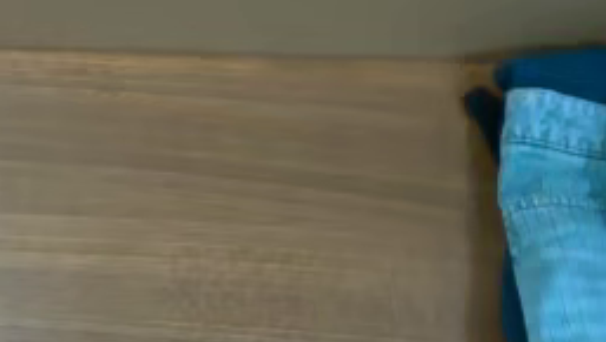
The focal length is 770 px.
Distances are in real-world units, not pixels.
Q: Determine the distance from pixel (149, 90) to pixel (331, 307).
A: Approx. 206 mm
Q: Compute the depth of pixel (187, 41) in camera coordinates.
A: Approx. 560 mm
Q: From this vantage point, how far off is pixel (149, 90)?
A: Approx. 557 mm
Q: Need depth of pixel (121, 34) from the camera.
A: Approx. 549 mm
